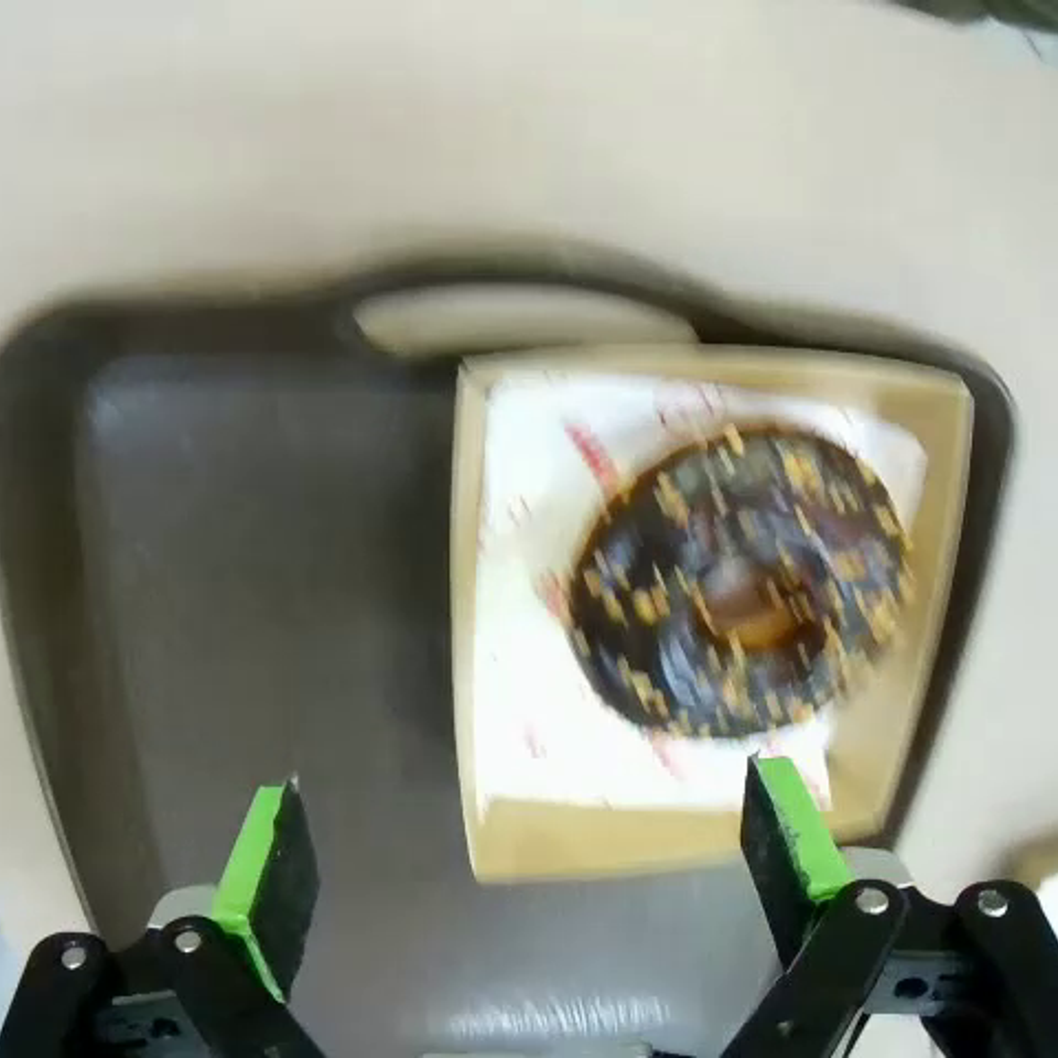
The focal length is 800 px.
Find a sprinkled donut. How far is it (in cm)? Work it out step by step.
Position in the image: (739, 578)
Endpoints: (598, 690), (879, 479)
Size in pixels = √((879 − 598)² + (690 − 479)²) = 351 px
Real size ≈ 9.0 cm
Depth = focal length × real size ÷ size in pixels = 800 × 9.0 ÷ 351 = 20.5 cm
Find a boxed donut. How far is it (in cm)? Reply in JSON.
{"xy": [686, 585], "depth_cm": 19.3}
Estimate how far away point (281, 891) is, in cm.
10.9
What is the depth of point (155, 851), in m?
0.247
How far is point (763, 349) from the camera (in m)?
0.204
